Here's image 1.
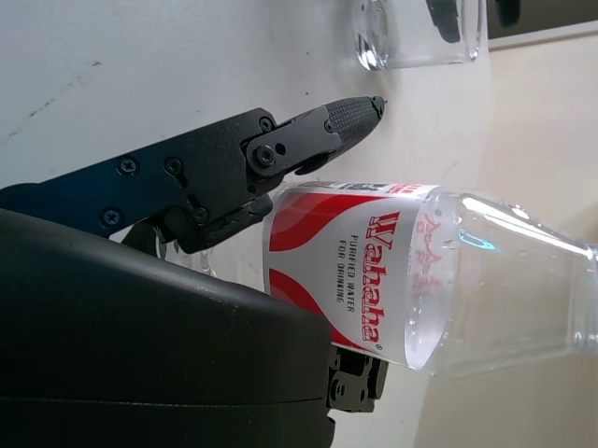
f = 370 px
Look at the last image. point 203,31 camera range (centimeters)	17.1
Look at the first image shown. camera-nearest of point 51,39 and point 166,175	point 166,175
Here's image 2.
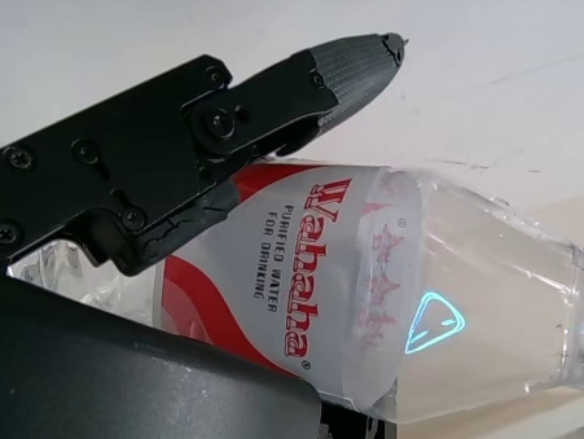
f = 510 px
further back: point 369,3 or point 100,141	point 369,3
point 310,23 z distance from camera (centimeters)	24.1
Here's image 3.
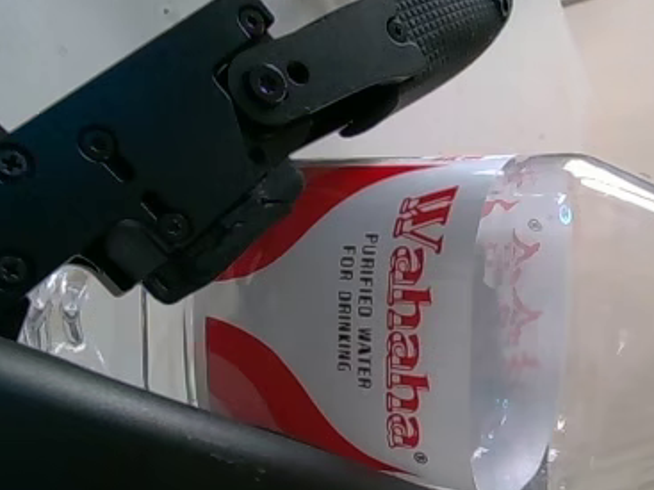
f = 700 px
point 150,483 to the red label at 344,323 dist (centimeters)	4.2
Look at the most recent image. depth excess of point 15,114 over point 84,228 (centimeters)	15.8
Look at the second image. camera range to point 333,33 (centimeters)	25.2
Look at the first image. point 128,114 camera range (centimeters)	14.5
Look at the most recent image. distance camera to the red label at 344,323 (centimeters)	9.7
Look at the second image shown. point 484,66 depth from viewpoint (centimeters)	32.7
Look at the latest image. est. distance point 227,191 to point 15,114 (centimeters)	17.7
